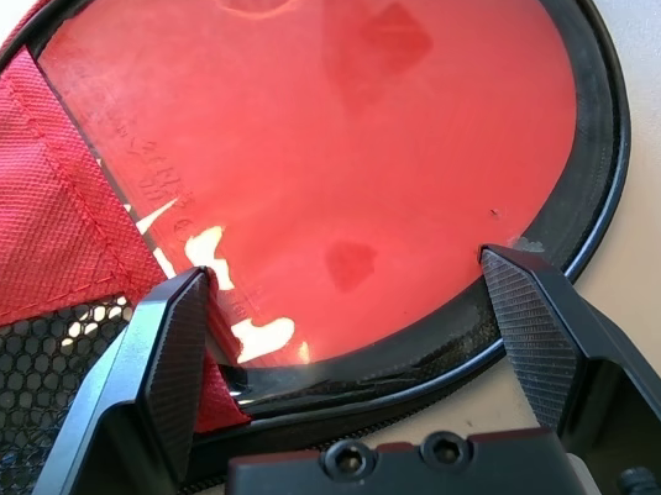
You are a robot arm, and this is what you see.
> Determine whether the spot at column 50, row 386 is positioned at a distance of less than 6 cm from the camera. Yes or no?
no
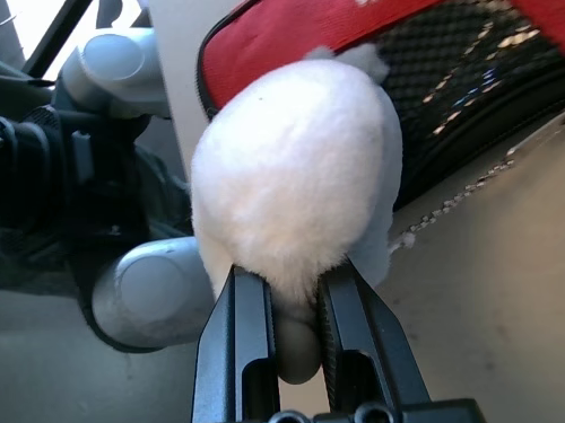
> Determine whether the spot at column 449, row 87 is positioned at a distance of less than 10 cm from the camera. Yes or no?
no
